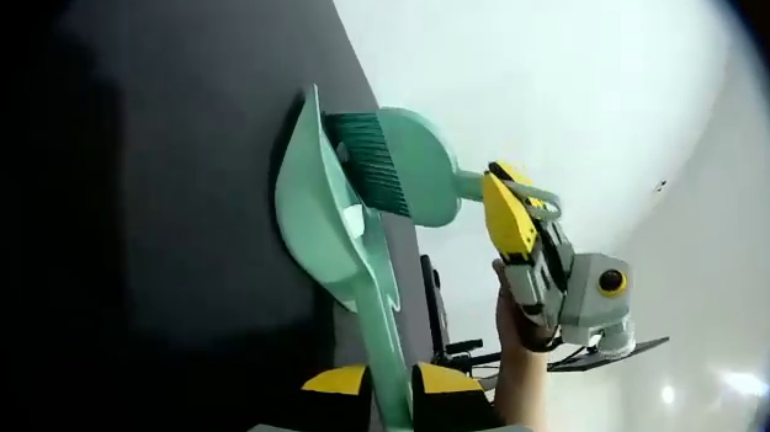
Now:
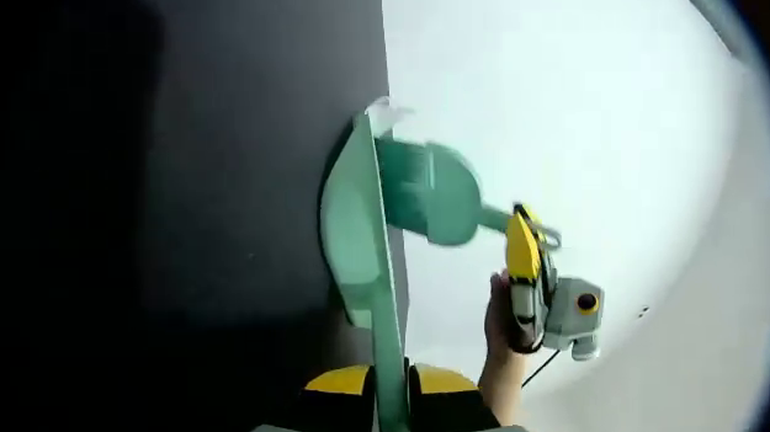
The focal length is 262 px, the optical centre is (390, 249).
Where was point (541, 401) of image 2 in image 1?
hidden
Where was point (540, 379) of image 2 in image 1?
hidden
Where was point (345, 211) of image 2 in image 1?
moved
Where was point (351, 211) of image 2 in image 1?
moved
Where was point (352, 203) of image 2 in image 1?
moved
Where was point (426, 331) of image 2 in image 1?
hidden
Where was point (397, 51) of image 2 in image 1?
out of view
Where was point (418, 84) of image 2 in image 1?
out of view
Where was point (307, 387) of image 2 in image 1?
on the gripper
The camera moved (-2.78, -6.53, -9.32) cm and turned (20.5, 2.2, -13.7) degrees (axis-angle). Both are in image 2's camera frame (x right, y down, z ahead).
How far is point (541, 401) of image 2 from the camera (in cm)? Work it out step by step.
Match in image 1: hidden, so can't triangulate
Estimated depth ≈ 184.2 cm
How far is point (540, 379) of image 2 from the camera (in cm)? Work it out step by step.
Match in image 1: hidden, so can't triangulate
Estimated depth ≈ 150.6 cm
